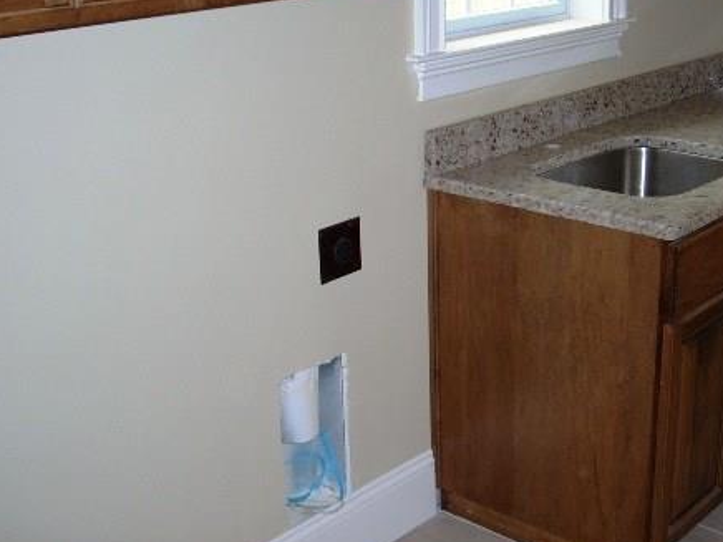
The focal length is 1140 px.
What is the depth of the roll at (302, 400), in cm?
247.7
